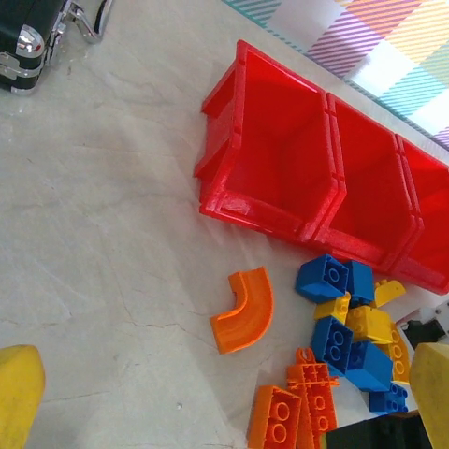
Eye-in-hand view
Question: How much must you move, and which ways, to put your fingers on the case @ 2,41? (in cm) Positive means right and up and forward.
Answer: [-15.5, +7.7, +21.8]

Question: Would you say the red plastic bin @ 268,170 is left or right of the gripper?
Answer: right

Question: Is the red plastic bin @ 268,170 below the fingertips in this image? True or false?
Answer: false

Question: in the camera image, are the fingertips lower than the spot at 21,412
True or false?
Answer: false

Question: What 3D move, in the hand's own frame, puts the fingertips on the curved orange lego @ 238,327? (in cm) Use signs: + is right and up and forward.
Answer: [+1.3, -14.4, +17.6]

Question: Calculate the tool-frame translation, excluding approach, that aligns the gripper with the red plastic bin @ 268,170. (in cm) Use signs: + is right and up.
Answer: [+5.4, -5.9]

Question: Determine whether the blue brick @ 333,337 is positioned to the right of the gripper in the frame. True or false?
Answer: true

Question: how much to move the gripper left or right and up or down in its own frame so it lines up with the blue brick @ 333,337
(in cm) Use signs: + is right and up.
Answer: [+10.8, -18.2]

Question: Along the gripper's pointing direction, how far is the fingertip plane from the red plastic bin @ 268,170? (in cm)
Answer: 34.8

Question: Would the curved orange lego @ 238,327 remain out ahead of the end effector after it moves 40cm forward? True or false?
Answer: false

